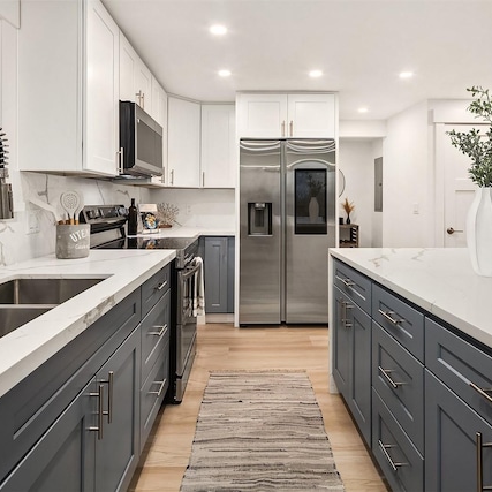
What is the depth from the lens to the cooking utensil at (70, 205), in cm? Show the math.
Edge pixels: (71, 190), (71, 224)
True size across the view ~ 21.4 cm
Apparent size = 224 - 190 = 34 px
Focal length ~ 430 px
Depth = focal length * true size / apparent size = 430 * 21.4 / 34 = 270.6 cm
